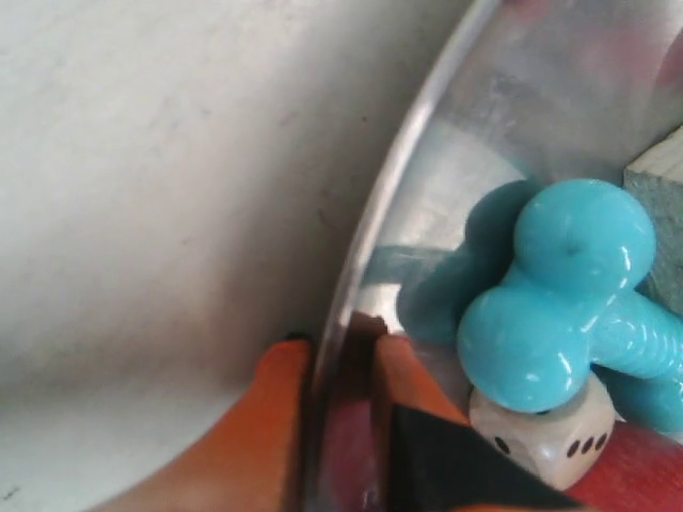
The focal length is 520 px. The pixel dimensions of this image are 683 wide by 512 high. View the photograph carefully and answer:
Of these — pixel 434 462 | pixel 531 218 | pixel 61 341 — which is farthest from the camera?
pixel 531 218

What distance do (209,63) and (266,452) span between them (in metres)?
0.061

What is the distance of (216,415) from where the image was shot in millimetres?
114

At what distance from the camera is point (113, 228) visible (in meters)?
0.090

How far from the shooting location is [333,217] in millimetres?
107

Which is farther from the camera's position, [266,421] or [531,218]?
[531,218]

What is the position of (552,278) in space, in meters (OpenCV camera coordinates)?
(0.044, 0.010, 0.109)

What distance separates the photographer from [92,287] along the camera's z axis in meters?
0.090

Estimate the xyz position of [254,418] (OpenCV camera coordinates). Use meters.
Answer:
(-0.013, 0.028, 0.080)

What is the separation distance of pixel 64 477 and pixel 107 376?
0.075 feet

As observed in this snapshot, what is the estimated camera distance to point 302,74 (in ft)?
0.314

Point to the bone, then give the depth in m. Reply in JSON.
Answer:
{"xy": [556, 310], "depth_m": 0.108}

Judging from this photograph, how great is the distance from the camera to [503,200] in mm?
120

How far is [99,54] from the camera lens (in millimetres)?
80

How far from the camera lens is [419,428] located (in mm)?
79

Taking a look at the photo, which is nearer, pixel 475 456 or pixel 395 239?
pixel 475 456

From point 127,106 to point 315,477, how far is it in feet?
0.245

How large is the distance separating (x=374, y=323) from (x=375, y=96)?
0.155 feet
